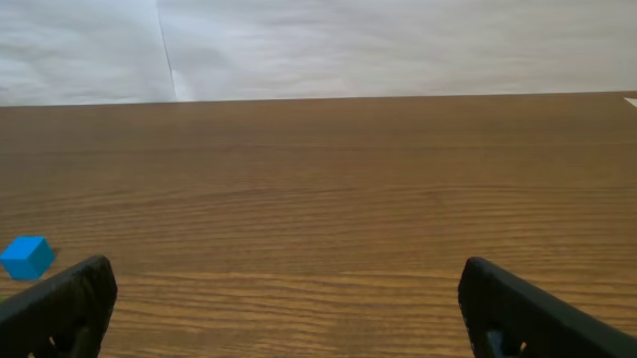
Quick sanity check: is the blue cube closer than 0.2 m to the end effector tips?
No

